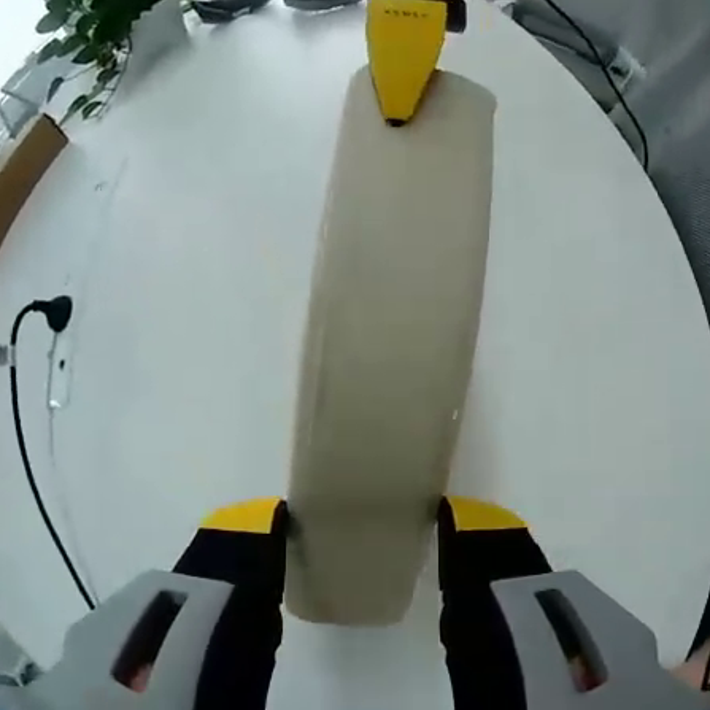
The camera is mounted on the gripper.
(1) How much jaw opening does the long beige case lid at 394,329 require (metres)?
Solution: 0.054
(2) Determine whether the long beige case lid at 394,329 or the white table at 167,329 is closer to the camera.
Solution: long beige case lid
